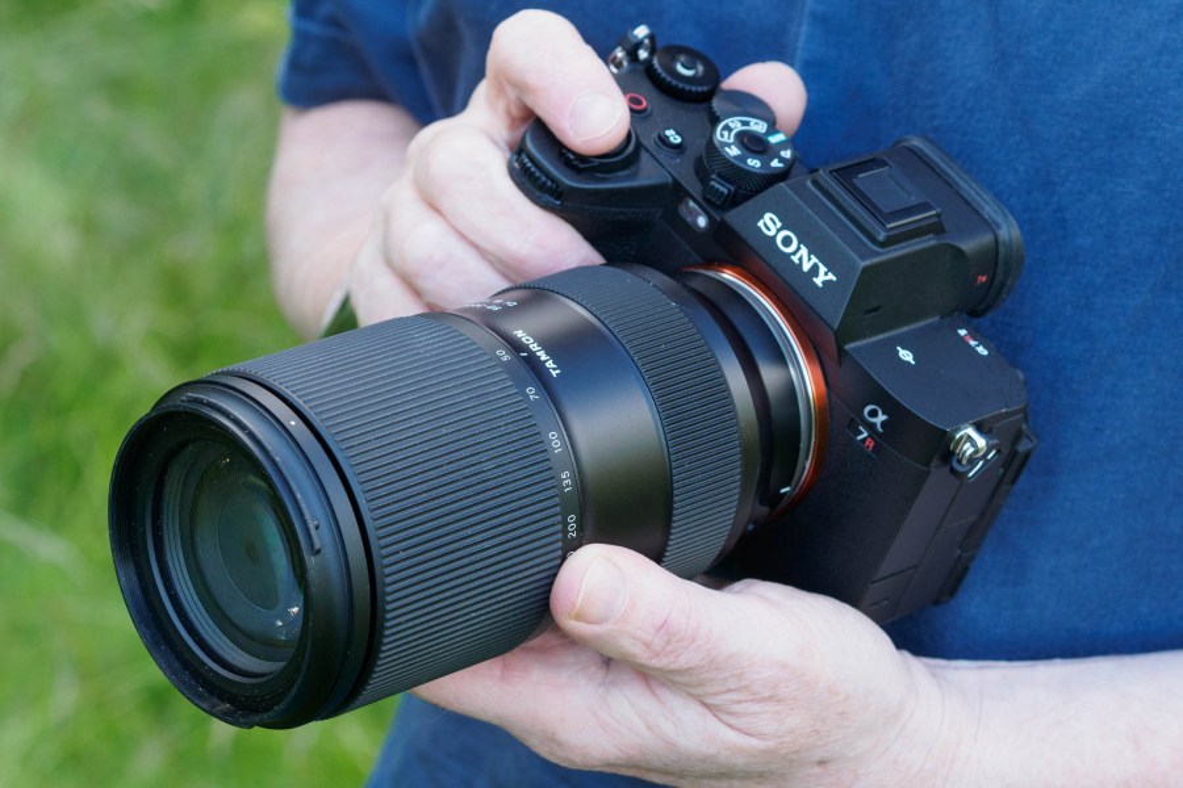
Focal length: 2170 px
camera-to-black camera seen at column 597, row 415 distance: 19.3 inches.
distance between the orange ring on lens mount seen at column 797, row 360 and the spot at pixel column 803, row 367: 0.1 inches.
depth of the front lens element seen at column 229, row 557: 19.3 inches.
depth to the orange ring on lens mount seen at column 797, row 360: 20.9 inches.
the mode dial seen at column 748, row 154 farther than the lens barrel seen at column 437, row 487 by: 3.3 inches.
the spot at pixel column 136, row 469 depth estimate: 19.2 inches.
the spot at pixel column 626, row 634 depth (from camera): 18.4 inches.
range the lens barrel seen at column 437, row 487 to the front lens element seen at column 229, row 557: 2.3 inches.
